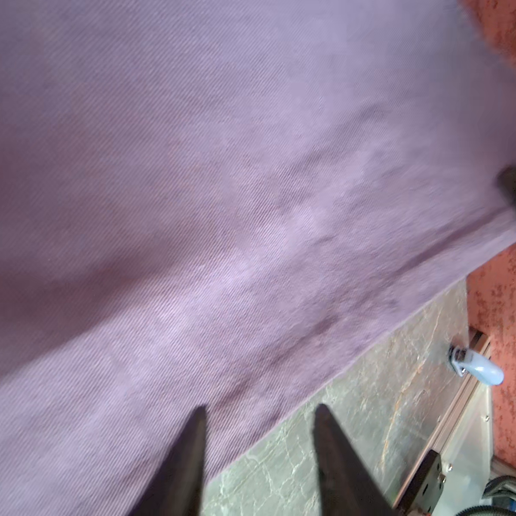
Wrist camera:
Please state the horizontal and vertical adjustment that aligns the gripper's axis with the cloth @ 163,201. Use a full sentence.
Relative to where the gripper currently aims, the cloth @ 163,201 lies 4.1 cm to the left and 5.1 cm up.
Distance the end effector must still advance to draw level with the cloth @ 163,201? Use a full sentence.
The along-axis distance from the fingertips to the cloth @ 163,201 works out to 6.3 cm.
